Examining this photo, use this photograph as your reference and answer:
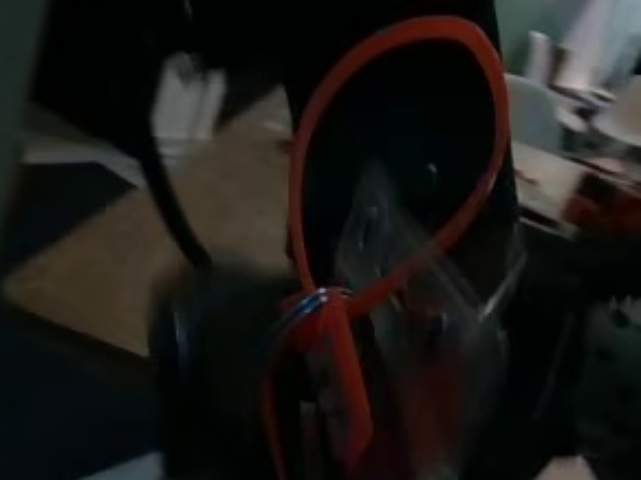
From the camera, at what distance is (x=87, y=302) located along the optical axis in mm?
454

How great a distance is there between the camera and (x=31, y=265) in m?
0.46

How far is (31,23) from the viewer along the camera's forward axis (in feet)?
1.28

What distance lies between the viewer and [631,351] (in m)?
0.26
